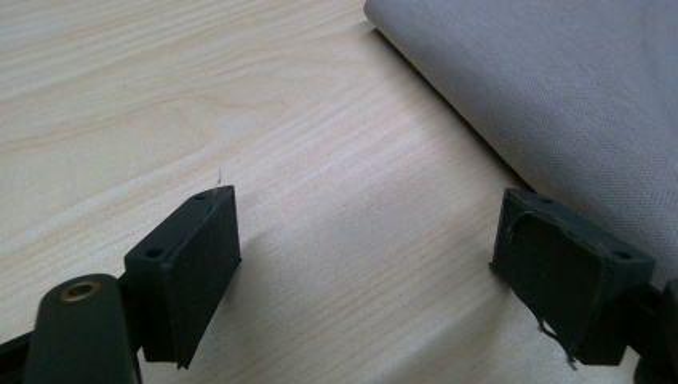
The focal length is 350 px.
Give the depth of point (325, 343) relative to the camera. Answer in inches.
3.6 in.

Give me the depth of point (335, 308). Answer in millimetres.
96 mm.

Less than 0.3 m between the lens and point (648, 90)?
Yes.

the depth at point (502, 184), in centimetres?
11.6 cm.

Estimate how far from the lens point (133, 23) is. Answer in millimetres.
155 mm.

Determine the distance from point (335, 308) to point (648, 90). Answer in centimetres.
12.3 cm.

